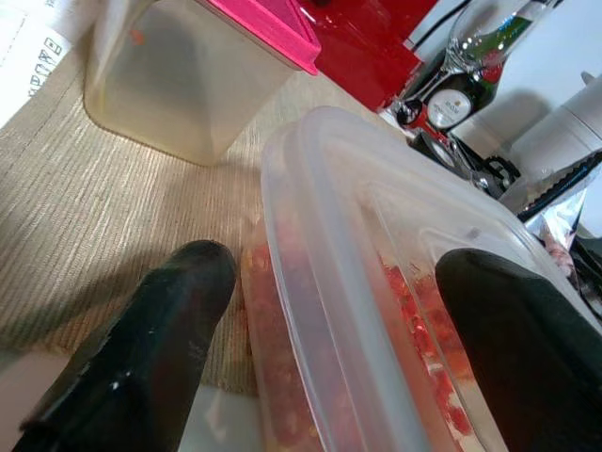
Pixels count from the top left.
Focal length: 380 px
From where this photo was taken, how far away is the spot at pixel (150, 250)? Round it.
Around 0.13 metres
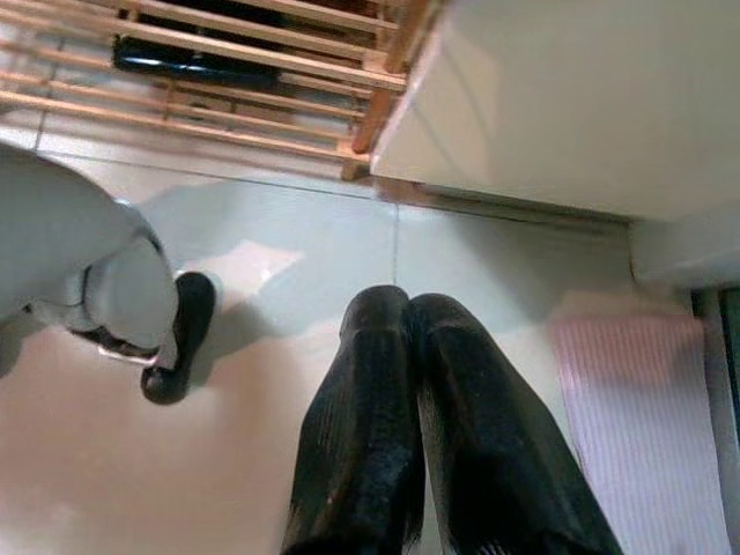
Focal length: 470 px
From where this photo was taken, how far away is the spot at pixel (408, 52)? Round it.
Around 0.49 metres
